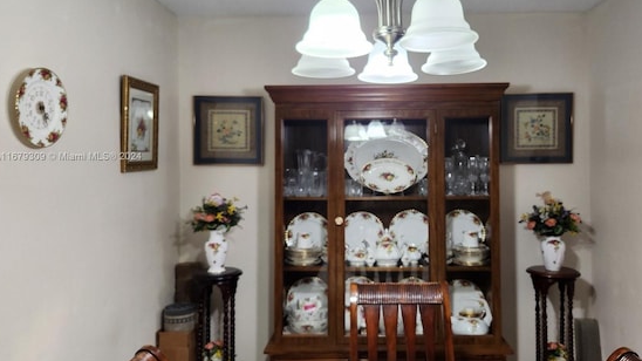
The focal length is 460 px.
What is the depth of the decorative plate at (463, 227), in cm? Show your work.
Endpoints: (455, 209), (455, 247)
True span ≈ 20.3 cm
Span in the image = 247 − 209 = 38 px
Distance = focal length × true span ÷ span in the image = 460 × 20.3 ÷ 38 = 245.7 cm
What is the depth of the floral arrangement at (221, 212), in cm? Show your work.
Endpoints: (191, 210), (246, 209)
True span ≈ 28.7 cm
Span in the image = √((246 − 191)² + (210 − 209)²) = 55 px
Distance = focal length × true span ÷ span in the image = 460 × 28.7 ÷ 55 = 240.0 cm
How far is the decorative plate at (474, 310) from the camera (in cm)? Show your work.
Endpoints: (451, 311), (491, 311)
True span ≈ 20.7 cm
Span in the image = 491 − 451 = 40 px
Distance = focal length × true span ÷ span in the image = 460 × 20.7 ÷ 40 = 238.1 cm
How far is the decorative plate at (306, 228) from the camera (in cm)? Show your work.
Endpoints: (284, 232), (327, 232)
True span ≈ 22.7 cm
Span in the image = 327 − 284 = 43 px
Distance = focal length × true span ÷ span in the image = 460 × 22.7 ÷ 43 = 242.8 cm
